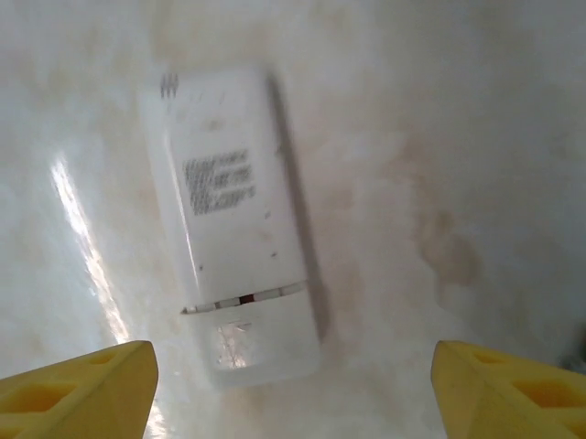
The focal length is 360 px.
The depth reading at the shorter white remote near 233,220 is 14 cm.
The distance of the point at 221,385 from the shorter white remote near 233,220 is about 7 cm.
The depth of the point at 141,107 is 14 cm.
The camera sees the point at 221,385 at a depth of 15 cm.
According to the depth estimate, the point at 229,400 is 16 cm from the camera.
